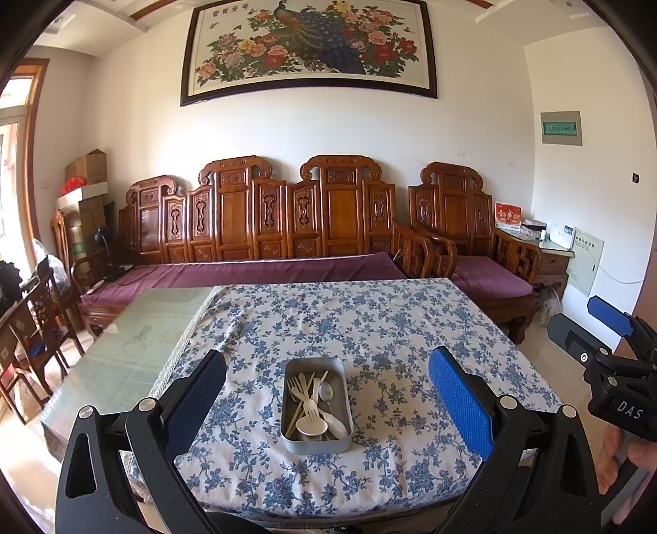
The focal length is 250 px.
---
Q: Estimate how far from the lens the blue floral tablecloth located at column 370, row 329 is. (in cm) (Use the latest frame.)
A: 71.2 centimeters
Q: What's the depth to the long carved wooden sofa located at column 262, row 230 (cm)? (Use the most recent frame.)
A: 156.3 centimeters
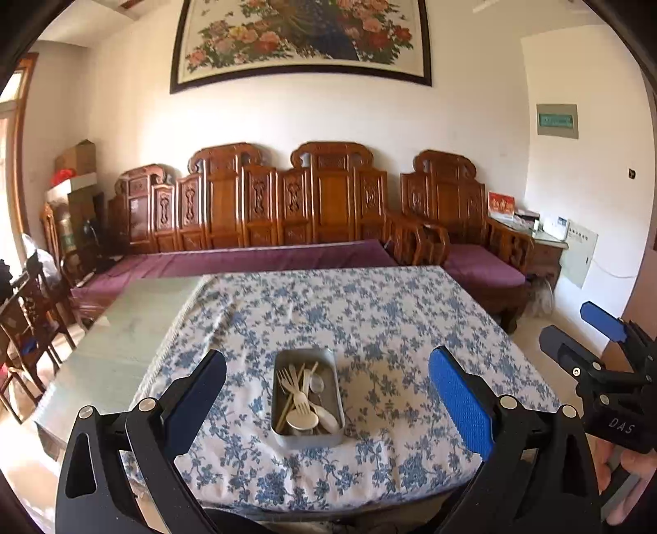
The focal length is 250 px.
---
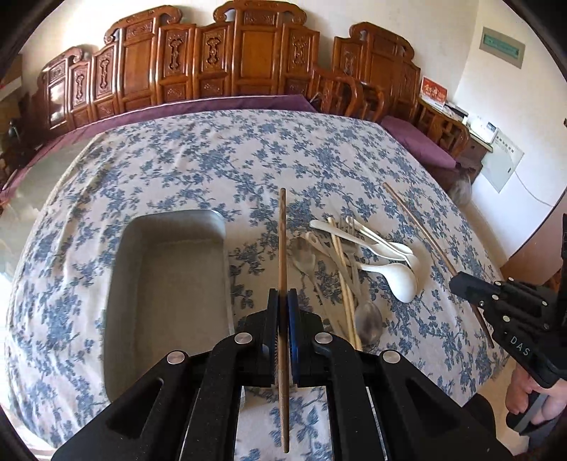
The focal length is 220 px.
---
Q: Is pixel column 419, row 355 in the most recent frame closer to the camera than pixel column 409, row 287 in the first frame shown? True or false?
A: true
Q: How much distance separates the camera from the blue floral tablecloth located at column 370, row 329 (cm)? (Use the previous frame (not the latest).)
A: 66.3 centimeters
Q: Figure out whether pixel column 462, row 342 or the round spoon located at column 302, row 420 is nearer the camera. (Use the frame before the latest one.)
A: the round spoon located at column 302, row 420
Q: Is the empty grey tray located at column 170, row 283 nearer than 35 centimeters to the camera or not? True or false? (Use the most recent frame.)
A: true
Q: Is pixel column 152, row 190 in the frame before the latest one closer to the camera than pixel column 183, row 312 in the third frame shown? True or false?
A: false
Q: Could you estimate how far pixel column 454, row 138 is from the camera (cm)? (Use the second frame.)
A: 145.1 centimeters
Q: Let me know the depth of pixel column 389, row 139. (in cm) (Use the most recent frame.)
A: 58.9 centimeters
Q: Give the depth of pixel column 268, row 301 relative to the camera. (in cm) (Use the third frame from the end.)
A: 85.6 centimeters
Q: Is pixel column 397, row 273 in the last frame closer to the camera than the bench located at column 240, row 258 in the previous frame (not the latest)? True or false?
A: true
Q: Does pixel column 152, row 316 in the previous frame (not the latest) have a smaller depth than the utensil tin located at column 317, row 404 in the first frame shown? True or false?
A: false
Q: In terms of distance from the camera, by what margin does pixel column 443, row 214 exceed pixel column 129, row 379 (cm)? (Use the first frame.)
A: 111.0 centimeters
